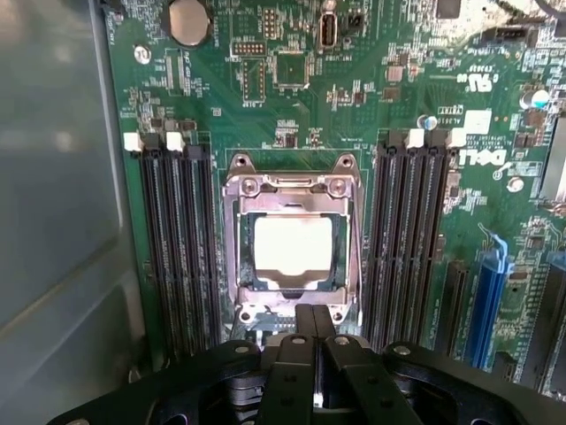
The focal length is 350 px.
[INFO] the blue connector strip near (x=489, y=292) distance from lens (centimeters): 20
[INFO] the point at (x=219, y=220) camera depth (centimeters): 19
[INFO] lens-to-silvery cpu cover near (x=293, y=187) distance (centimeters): 18
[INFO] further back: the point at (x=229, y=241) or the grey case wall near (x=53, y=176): point at (x=229, y=241)
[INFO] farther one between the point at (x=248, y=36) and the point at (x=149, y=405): point at (x=248, y=36)
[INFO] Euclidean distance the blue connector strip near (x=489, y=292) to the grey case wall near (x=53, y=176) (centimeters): 22
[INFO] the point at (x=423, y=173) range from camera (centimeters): 18
